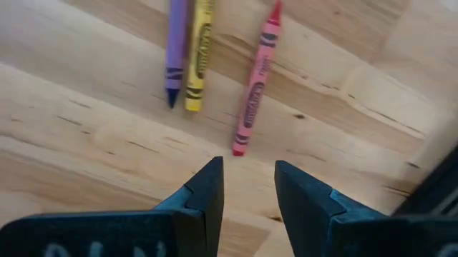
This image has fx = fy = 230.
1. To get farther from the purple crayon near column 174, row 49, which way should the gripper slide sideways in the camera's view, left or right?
right
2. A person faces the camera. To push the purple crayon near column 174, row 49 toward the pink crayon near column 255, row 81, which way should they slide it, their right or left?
left
